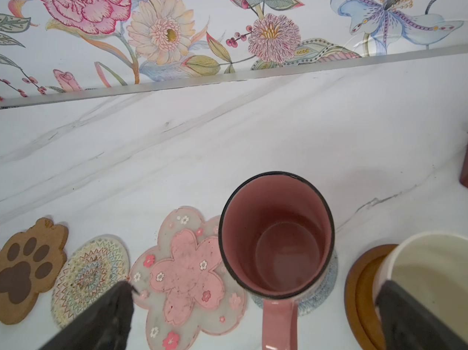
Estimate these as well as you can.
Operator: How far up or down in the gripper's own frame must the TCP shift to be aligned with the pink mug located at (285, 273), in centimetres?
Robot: The up/down offset of the pink mug located at (285, 273) from the tool axis, in the tool frame, is 14.5 cm down.
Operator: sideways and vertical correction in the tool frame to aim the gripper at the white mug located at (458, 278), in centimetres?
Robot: The gripper should go 16.5 cm to the right and 8.4 cm down.
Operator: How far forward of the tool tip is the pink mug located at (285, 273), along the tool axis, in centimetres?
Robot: Estimated 12.5 cm.
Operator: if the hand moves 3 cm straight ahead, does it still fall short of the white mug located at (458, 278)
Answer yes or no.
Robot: yes
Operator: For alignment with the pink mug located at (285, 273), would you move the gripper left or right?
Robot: Easy: right.
